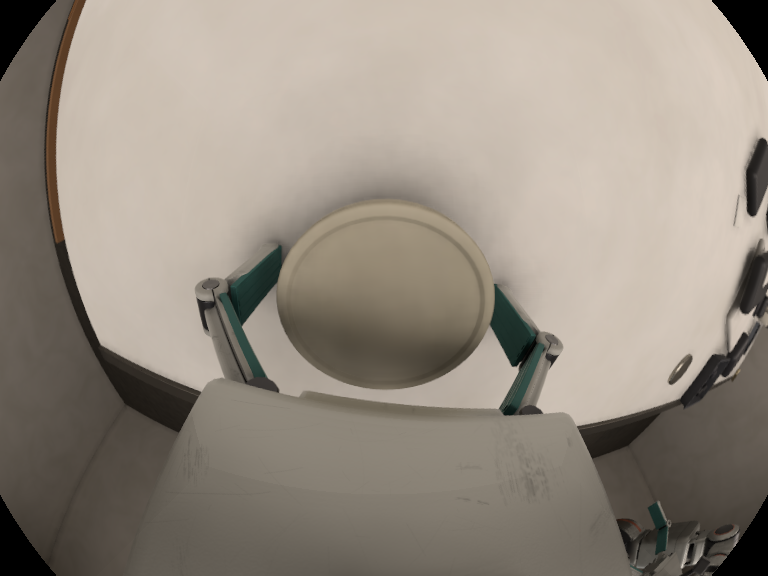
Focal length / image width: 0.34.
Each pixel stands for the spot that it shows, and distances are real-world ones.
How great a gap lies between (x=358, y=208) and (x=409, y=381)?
0.307ft

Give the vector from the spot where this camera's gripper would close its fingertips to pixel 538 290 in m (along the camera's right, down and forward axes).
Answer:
(0.114, 0.008, 0.002)

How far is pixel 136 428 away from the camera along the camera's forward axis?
1.564 meters

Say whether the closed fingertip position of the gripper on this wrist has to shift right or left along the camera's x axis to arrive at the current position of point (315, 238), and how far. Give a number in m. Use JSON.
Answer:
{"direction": "left", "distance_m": 0.029}

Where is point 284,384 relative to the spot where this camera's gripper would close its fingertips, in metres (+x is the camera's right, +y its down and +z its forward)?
(-0.097, 0.097, 0.053)

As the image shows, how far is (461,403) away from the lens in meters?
0.236

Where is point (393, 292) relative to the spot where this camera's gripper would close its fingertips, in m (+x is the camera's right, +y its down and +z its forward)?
(0.001, 0.008, -0.061)

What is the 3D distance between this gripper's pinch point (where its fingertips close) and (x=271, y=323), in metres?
0.098

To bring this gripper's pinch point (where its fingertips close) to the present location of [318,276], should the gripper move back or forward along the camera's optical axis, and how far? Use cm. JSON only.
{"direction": "back", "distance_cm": 6.5}

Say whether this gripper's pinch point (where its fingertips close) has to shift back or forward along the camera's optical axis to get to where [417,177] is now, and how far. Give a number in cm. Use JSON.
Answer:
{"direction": "back", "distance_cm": 3.2}

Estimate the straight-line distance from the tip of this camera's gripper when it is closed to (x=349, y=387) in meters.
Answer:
0.113

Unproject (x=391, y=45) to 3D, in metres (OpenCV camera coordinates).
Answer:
(0.004, -0.134, 0.102)

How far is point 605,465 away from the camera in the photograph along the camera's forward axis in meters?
2.044

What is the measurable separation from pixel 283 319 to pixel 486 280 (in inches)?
3.66

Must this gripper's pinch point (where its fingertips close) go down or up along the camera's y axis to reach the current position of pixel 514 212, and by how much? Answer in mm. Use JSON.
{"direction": "up", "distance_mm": 42}

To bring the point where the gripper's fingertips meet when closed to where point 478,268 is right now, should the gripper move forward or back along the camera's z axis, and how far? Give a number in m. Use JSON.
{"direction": "back", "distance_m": 0.069}

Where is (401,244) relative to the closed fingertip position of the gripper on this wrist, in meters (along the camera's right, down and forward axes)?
(0.004, -0.011, -0.072)

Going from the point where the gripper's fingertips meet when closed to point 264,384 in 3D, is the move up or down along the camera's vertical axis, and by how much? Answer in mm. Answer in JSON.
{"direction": "down", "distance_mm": 29}

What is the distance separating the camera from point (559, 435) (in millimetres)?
48
